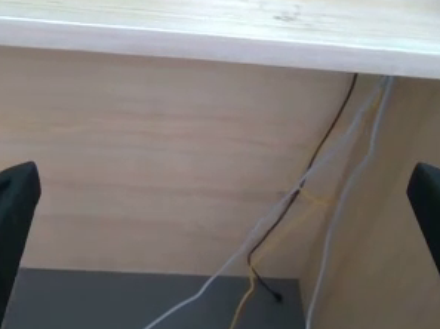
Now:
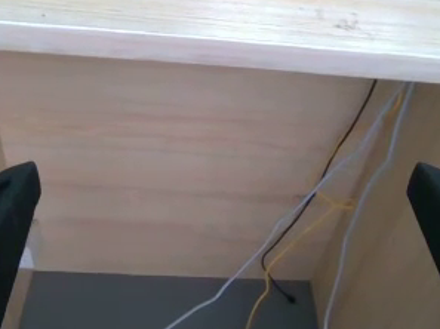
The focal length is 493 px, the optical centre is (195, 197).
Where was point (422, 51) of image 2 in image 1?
[359, 41]
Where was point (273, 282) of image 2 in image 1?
[259, 280]
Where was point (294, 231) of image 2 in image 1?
[279, 229]
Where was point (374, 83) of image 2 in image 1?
[353, 79]
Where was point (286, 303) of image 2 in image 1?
[273, 301]
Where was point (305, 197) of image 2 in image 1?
[288, 195]
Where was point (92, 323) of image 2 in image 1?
[78, 320]
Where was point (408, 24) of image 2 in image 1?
[350, 15]
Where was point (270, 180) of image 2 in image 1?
[253, 177]
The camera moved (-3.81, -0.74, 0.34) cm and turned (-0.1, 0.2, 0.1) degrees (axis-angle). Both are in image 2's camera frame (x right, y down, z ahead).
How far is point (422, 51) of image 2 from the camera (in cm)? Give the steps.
Match in image 1: (359, 41)
Lens distortion: small
Corrected for the turn = (359, 41) rotated by (0.1, -0.2, -0.1) degrees = (357, 40)
Shift in x = 357 - 422 = -65 px
Pixels from centre = 357 - 195 = 162 px
Depth = (focal length · move right - pixels from centre · move ahead) / shift = (493 · (-3.81) - 162 · 0.34) / (-65) = (-1878.33 - 55.08) / (-65) = -1933.41 / (-65) = 29.7 cm
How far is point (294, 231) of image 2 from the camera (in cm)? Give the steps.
Match in image 1: (279, 229)
Lens distortion: small
Corrected for the turn = (279, 229) rotated by (0.1, -0.2, -0.1) degrees = (277, 228)
Shift in x = 277 - 294 = -17 px
Pixels from centre = 277 - 195 = 82 px
Depth = (focal length · move right - pixels from centre · move ahead) / shift = (493 · (-3.81) - 82 · 0.34) / (-17) = (-1878.33 - 27.88) / (-17) = -1906.21 / (-17) = 112.1 cm
